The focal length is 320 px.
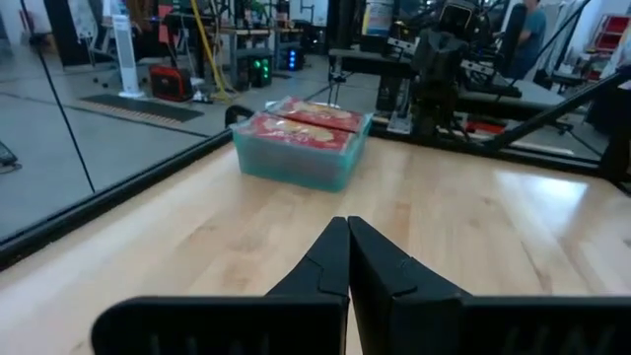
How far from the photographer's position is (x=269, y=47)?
452.1 cm

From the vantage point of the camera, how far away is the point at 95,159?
2.354 meters

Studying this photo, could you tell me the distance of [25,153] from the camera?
2423 millimetres

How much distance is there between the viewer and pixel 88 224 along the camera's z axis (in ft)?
1.151

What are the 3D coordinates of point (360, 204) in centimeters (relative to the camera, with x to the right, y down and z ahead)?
(5.9, 3.3, 44.9)

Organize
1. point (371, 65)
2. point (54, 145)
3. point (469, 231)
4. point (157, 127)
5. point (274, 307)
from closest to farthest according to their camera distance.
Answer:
point (274, 307) < point (469, 231) < point (371, 65) < point (54, 145) < point (157, 127)

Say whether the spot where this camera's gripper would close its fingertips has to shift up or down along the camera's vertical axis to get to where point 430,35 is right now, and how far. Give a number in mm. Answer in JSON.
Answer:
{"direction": "up", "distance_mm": 243}

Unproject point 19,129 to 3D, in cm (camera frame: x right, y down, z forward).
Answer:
(-266.1, -45.6, 281.2)

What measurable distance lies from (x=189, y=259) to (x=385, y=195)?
0.944 ft

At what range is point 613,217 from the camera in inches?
18.82

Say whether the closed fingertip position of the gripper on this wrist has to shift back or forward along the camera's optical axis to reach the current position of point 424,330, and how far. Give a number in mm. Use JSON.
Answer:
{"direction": "back", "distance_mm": 63}

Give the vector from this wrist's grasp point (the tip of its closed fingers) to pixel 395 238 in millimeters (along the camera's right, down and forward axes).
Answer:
(83, 50, 275)

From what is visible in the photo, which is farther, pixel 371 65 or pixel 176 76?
pixel 176 76

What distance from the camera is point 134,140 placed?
2713mm

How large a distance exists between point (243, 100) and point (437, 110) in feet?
11.700

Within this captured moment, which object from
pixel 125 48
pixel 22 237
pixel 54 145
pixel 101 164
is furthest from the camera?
pixel 125 48

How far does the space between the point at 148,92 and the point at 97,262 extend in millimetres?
4356

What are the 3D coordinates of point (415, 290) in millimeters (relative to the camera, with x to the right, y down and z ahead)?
(18, 21, 60)

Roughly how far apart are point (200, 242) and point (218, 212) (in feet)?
0.198

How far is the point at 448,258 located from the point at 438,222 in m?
0.076

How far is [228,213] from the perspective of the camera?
39.8 cm

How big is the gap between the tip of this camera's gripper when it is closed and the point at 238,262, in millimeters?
238

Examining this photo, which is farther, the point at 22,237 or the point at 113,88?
the point at 113,88

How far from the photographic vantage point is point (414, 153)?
2.148 ft

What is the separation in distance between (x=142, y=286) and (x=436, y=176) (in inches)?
18.51

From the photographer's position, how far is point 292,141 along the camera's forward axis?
1.523ft
